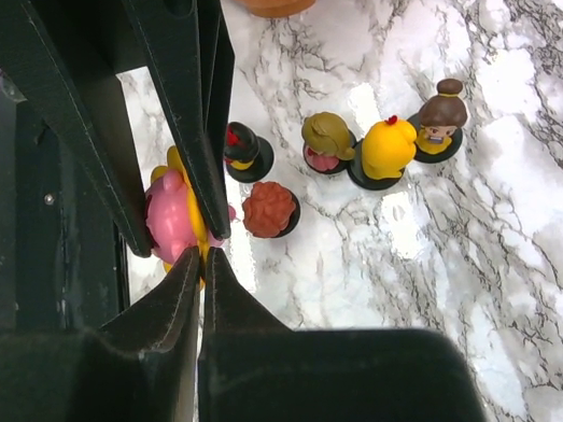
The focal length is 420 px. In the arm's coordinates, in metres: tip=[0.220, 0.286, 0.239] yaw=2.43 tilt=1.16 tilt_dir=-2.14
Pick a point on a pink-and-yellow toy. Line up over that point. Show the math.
Pink-and-yellow toy: at (177, 225)
Where the gripper would land: (297, 292)
Error right in the picture ≈ -0.008 m
Error up in the picture ≈ 0.010 m
Picture right, in the arm's axes = (cos(yaw), sin(yaw)) = (cos(2.43), sin(2.43)) = (-0.757, 0.653)
Picture up, in the arm's axes = (-sin(yaw), cos(yaw)) = (-0.653, -0.757)
Move = error right * picture right + error up * picture up = -0.008 * (-0.757, 0.653) + 0.010 * (-0.653, -0.757) = (0.000, -0.013) m
New position = tip + move = (0.220, 0.286) + (0.000, -0.013) = (0.220, 0.273) m
Distance to move = sqrt(0.000^2 + (-0.013)^2) = 0.013 m
Already lined up (within 0.02 m)? 0.013 < 0.02, so yes
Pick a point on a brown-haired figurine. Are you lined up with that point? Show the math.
Brown-haired figurine: at (439, 121)
Where the gripper would land: (297, 292)
Error right in the picture ≈ 0.115 m
Error up in the picture ≈ 0.113 m
Picture right, in the arm's axes = (cos(yaw), sin(yaw)) = (cos(2.43), sin(2.43)) = (-0.757, 0.653)
Picture up, in the arm's axes = (-sin(yaw), cos(yaw)) = (-0.653, -0.757)
Move = error right * picture right + error up * picture up = 0.115 * (-0.757, 0.653) + 0.113 * (-0.653, -0.757) = (-0.161, -0.010) m
New position = tip + move = (0.220, 0.286) + (-0.161, -0.010) = (0.059, 0.276) m
Distance to move = sqrt((-0.161)^2 + (-0.010)^2) = 0.161 m
Lined up (within 0.02 m)? 0.161 >= 0.02, so no
